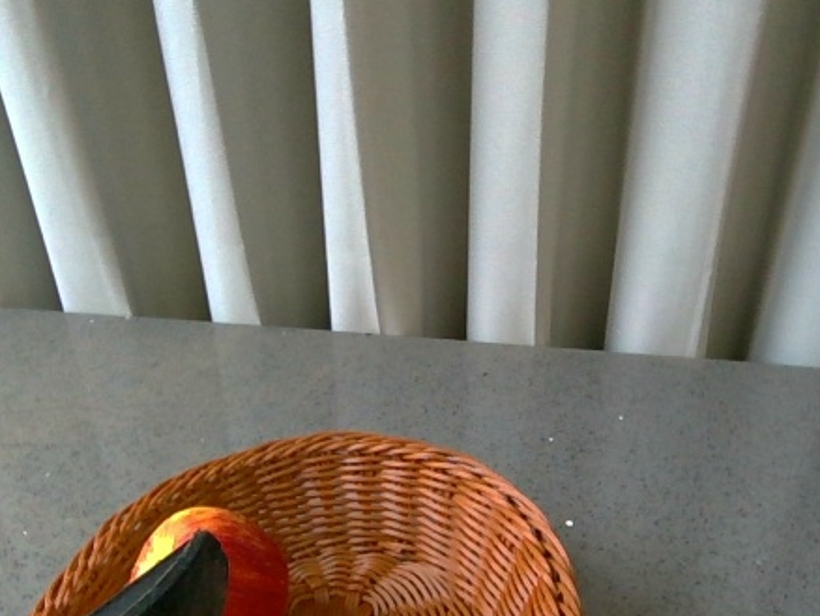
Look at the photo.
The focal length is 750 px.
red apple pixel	(242, 568)
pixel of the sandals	Can't see any sandals.
